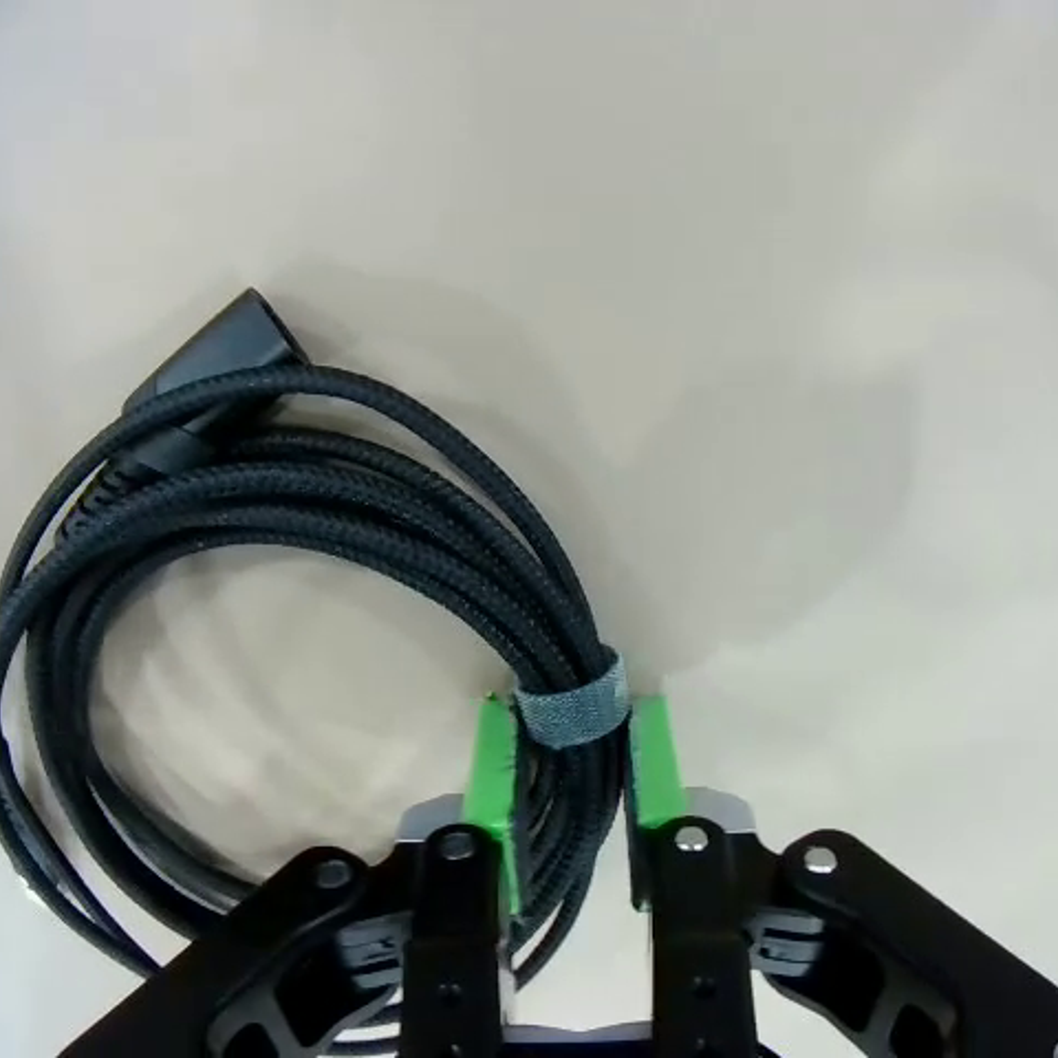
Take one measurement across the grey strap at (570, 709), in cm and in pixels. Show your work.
Physical size: about 2.0 cm
Edges: (524, 727), (627, 688)
Size in pixels = sqrt((627 - 524)^2 + (727 - 688)^2) = 110 px
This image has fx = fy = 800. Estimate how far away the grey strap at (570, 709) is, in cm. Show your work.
Depth = focal length * physical size / size in pixels = 800 * 2.0 / 110 = 14.5 cm
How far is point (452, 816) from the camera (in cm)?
11.4
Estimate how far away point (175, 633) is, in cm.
14.1
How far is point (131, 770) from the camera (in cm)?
15.1
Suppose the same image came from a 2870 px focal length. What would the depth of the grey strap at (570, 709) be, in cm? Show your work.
Depth = focal length * physical size / size in pixels = 2870 * 2.0 / 110 = 52.2 cm
